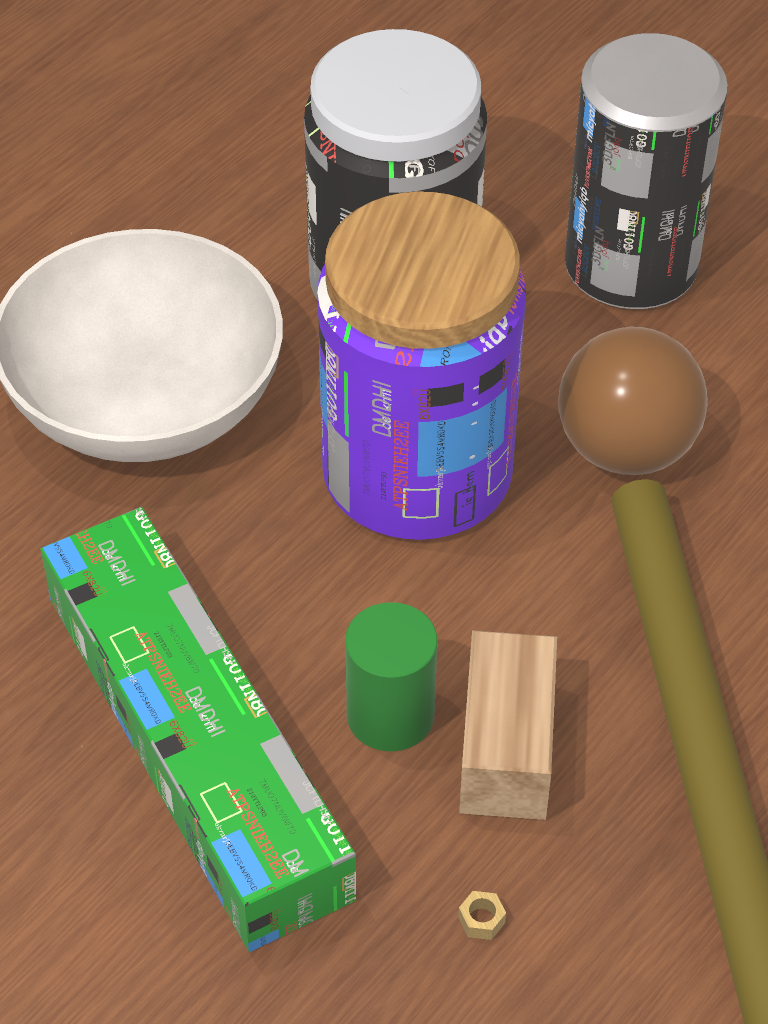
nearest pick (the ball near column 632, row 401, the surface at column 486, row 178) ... ball near column 632, row 401
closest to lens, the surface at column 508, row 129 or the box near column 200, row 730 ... box near column 200, row 730
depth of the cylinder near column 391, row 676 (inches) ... 34.5
